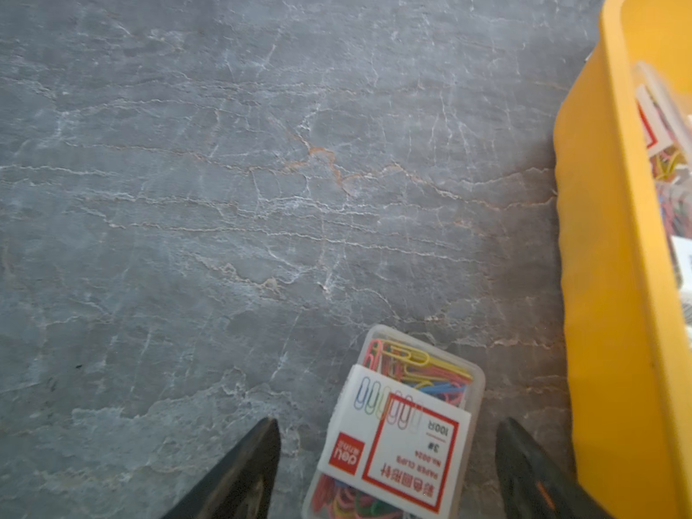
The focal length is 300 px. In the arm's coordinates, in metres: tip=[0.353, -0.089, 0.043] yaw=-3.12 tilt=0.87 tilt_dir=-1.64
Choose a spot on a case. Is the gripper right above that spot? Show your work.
Case: at (396, 432)
Going straight down, the gripper lands at: (384, 423)
Error right in the picture: about 0.004 m
Error up in the picture: about -0.002 m
Picture right, in the arm's axes = (cos(yaw), sin(yaw)) = (cos(-3.12), sin(-3.12)) = (-1.000, -0.022)
Picture up, in the arm's axes = (-sin(yaw), cos(yaw)) = (0.022, -1.000)
Move = error right * picture right + error up * picture up = 0.004 * (-1.000, -0.022) + (-0.002) * (0.022, -1.000) = (-0.004, 0.002) m
New position = tip + move = (0.353, -0.089) + (-0.004, 0.002) = (0.349, -0.087) m
Distance to move = sqrt((-0.004)^2 + 0.002^2) = 0.004 m
Lined up (within 0.02 m)? 0.004 < 0.02, so yes
